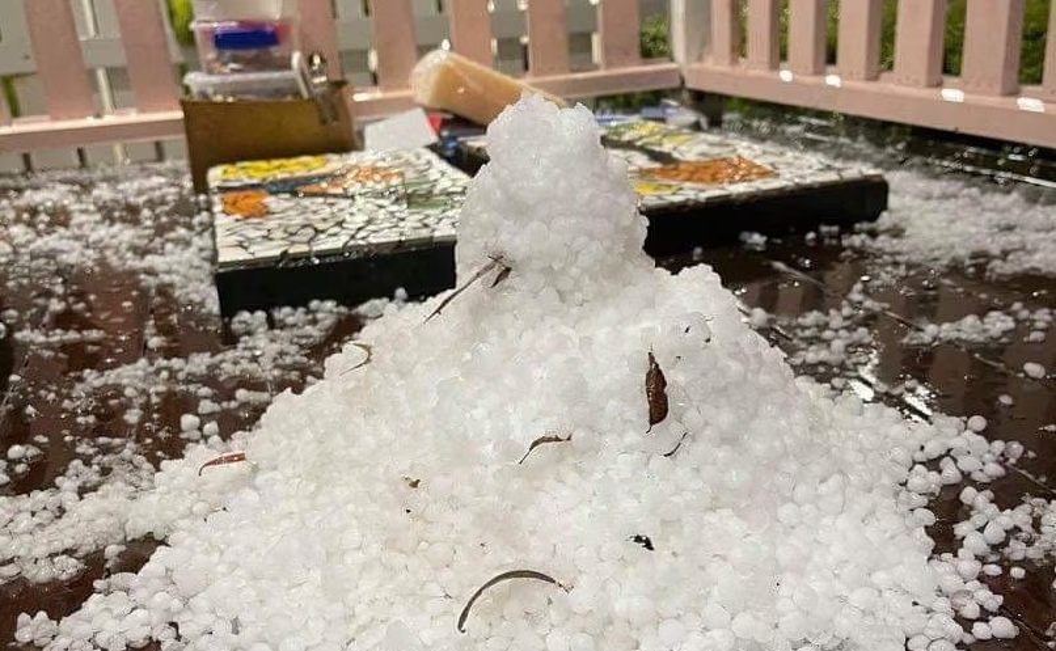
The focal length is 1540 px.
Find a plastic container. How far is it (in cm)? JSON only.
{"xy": [244, 85], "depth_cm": 195.5}
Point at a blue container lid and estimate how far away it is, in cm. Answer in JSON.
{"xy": [245, 37], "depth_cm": 195.9}
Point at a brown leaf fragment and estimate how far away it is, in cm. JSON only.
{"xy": [505, 579], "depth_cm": 99.6}
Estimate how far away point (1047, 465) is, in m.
1.12
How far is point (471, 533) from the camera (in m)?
1.03
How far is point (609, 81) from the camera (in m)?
2.34
